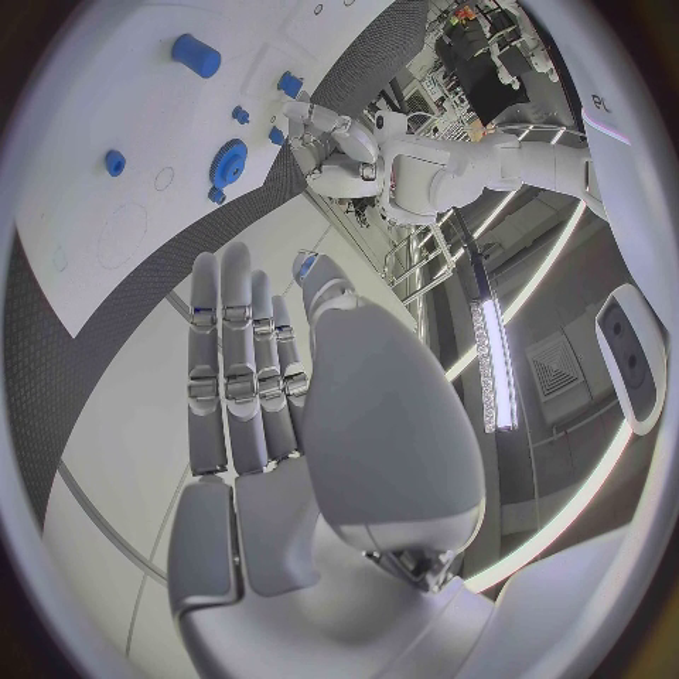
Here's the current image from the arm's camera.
Operator: What's farther from the viewpoint: the spot at <360, 266> or the spot at <256, 140>?
Robot: spot at <360, 266>
Operator: Distance of the spot at <488, 426> from the lens, in m? Digits only.
Robot: 0.461
Operator: Is the spot at <207, 239> nearer than 0.7 m to the camera or not?
Robot: yes
Operator: How far away from the viewer does the spot at <494, 269> sit, in m? Digits only.
Robot: 2.748
Operator: Roughly how far is the spot at <360, 266> from the spot at <494, 269> in the actual scene, in m? Digits only.
Robot: 3.180
Operator: Is the spot at <470, 219> or the spot at <229, 210> the nearer one?
Robot: spot at <229, 210>
Operator: How distant is the spot at <229, 210> from the spot at <488, 426>, in m? Digits only.
Robot: 0.825
